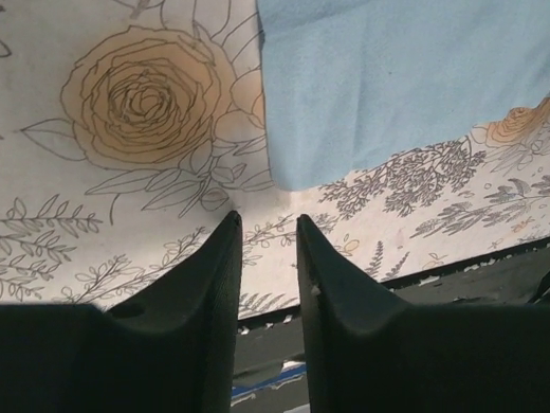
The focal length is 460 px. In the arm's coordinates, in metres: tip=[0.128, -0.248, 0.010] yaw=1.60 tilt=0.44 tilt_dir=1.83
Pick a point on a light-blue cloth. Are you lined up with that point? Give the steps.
Light-blue cloth: at (438, 5)
Going straight down, the gripper lands at: (263, 208)
Error right in the image ≈ 0.054 m
Error up in the image ≈ 0.061 m
Image right, in the arm's axes = (cos(yaw), sin(yaw)) = (cos(1.60), sin(1.60)) = (-0.029, 1.000)
Image up, in the arm's axes = (-sin(yaw), cos(yaw)) = (-1.000, -0.029)
Move = error right × image right + error up × image up = 0.054 × (-0.029, 1.000) + 0.061 × (-1.000, -0.029) = (-0.063, 0.052) m
Goal = tip + move = (0.128, -0.248) + (-0.063, 0.052) = (0.065, -0.196) m
Length of the move = √((-0.063)² + 0.052²) = 0.082 m
Lined up (within 0.02 m)? 0.082 ≥ 0.02, so no
